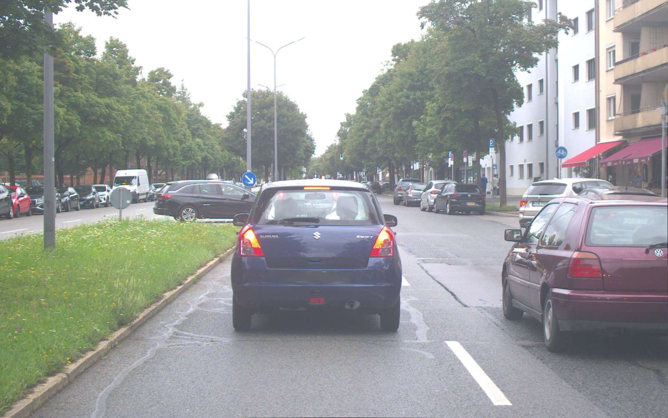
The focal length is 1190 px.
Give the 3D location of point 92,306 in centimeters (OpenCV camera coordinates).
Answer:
(-238, 100, 1183)

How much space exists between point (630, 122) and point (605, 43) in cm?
849

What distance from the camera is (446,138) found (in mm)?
73810

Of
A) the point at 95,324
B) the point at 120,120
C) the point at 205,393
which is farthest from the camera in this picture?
the point at 120,120

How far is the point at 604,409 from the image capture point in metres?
8.02

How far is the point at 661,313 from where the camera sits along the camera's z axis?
9.33 metres

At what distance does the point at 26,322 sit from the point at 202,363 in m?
1.59

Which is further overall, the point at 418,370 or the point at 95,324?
the point at 95,324

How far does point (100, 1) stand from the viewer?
13.4 m

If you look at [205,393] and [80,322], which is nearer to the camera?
[205,393]

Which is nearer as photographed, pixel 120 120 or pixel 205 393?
pixel 205 393

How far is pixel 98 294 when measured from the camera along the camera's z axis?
13.4 m

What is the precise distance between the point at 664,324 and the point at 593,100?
64200 millimetres

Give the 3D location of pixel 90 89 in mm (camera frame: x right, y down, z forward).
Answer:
(-14637, -6915, 72213)

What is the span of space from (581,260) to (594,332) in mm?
607

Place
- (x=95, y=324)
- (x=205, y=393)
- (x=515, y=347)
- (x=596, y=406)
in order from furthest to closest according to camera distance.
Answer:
1. (x=515, y=347)
2. (x=95, y=324)
3. (x=596, y=406)
4. (x=205, y=393)

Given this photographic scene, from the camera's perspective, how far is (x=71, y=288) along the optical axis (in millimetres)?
13860

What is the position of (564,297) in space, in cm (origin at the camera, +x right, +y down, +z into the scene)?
(199, 79, 1019)

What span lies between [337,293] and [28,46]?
4.23m

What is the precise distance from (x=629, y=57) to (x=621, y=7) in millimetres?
3783

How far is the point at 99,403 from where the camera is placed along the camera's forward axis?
26.5ft

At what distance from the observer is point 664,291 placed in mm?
9311

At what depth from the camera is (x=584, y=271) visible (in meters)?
9.66
